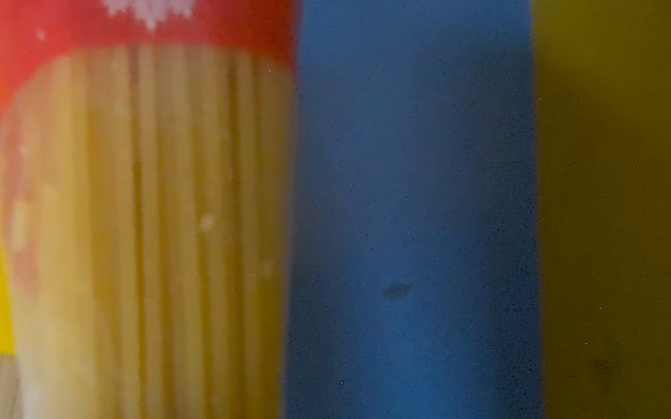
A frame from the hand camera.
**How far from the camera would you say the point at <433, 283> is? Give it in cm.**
13.8 cm

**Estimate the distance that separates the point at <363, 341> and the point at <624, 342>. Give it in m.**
0.050 m

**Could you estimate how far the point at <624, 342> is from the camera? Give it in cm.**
11.3 cm

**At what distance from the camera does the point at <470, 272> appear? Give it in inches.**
5.5 in

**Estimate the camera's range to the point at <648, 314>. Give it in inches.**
4.3 in

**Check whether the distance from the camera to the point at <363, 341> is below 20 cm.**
yes

